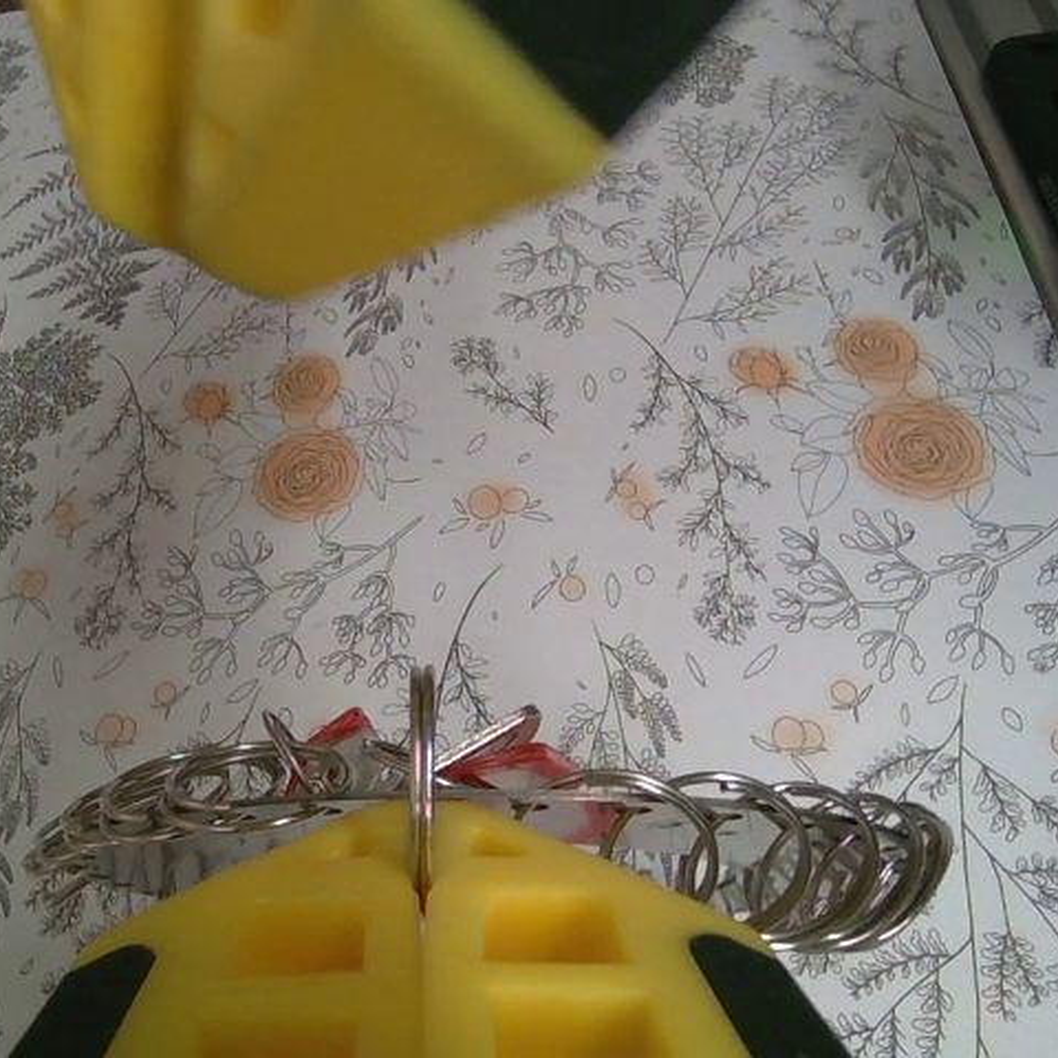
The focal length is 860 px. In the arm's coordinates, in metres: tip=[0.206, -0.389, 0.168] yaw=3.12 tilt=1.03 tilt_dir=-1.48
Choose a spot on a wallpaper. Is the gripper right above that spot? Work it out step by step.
Wallpaper: pixel (708, 457)
Where the gripper would land: (525, 972)
Error right in the image ≈ 0.072 m
Error up in the image ≈ 0.150 m
Image right, in the arm's axes = (cos(yaw), sin(yaw)) = (cos(3.12), sin(3.12)) = (-1.000, 0.022)
Image up, in the arm's axes = (-sin(yaw), cos(yaw)) = (-0.022, -1.000)
Move = error right × image right + error up × image up = 0.072 × (-1.000, 0.022) + 0.150 × (-0.022, -1.000) = (-0.075, -0.148) m
New position = tip + move = (0.206, -0.389) + (-0.075, -0.148) = (0.131, -0.537) m
Distance to move = √((-0.075)² + (-0.148)²) = 0.166 m
Lined up (within 0.02 m)? 0.166 ≥ 0.02, so no
